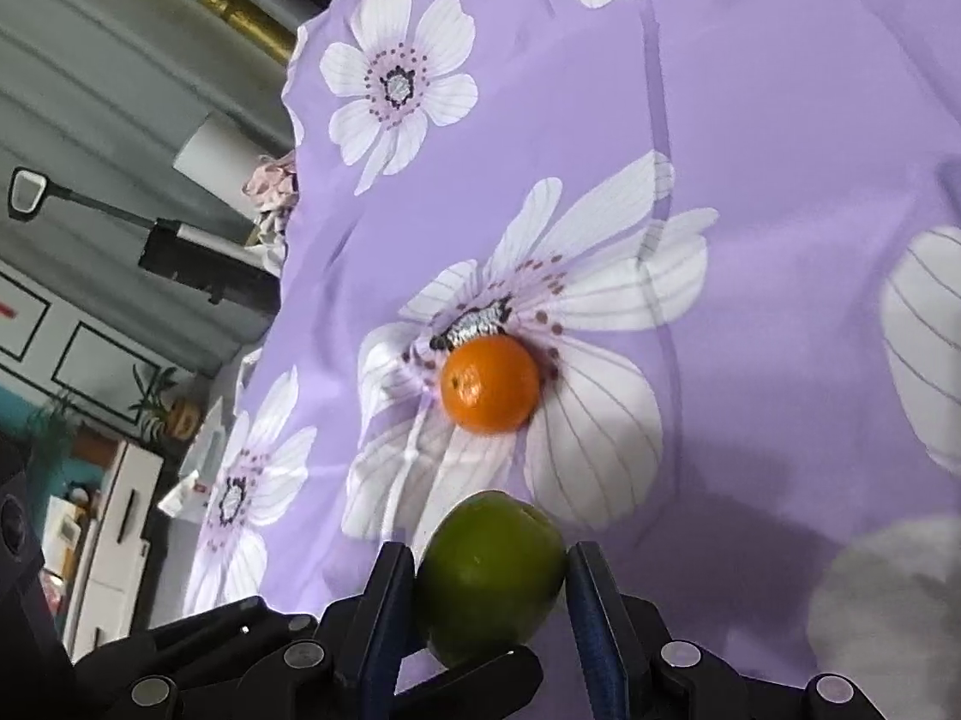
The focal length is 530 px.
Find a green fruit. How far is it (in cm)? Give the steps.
Pixel: (490, 573)
Edge pixels: (424, 556), (548, 612)
Size in the image = √((548 - 424)² + (612 - 556)²) = 136 px
Actual size ≈ 3.1 cm
Distance from the camera = focal length × actual size / size in the image = 530 × 3.1 / 136 = 12.1 cm
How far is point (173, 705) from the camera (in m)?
0.06
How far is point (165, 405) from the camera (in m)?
2.11
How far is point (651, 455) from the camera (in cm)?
19.3
